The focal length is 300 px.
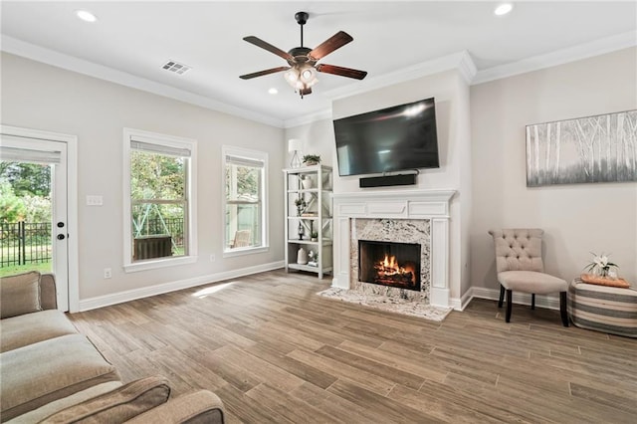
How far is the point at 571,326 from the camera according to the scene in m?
3.02

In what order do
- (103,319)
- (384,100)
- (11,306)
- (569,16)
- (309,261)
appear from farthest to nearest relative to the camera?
(309,261)
(384,100)
(103,319)
(569,16)
(11,306)

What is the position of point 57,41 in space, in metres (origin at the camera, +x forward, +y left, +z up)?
(3.19, 2.79, 1.82)

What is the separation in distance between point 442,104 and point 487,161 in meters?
1.04

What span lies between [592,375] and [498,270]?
1491 mm

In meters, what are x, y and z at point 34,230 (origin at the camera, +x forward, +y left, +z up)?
(3.40, 3.23, -0.21)

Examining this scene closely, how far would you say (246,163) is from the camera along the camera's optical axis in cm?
564

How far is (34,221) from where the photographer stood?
3.40 meters

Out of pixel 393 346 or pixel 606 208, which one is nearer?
pixel 393 346

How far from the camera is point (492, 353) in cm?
251

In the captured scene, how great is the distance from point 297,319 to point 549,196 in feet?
10.9

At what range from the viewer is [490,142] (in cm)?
397

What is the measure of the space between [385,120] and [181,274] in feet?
12.4

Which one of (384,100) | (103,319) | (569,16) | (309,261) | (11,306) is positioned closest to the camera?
(11,306)

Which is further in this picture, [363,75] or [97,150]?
[97,150]

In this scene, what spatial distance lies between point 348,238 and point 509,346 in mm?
2314

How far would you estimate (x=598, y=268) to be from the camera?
3.17 meters

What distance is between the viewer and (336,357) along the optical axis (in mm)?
2473

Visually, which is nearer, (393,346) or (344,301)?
(393,346)

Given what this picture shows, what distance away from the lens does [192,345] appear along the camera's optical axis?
2.71 meters

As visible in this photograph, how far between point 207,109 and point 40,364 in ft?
14.2

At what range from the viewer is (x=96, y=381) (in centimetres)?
134

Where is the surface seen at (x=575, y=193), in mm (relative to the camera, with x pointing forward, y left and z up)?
(3443, -2962, 212)
